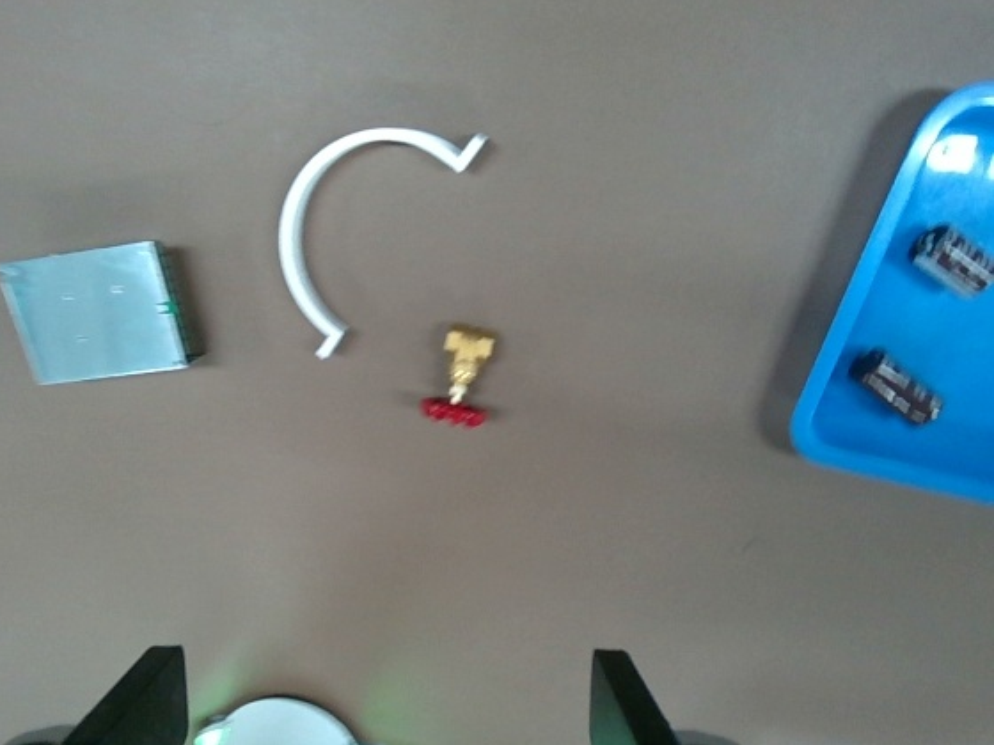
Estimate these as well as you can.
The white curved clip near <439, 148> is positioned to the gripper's right.
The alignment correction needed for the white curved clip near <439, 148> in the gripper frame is 1.5 centimeters to the right and 22.5 centimeters up.
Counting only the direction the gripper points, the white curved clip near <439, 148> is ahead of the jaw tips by 32.7 centimeters.
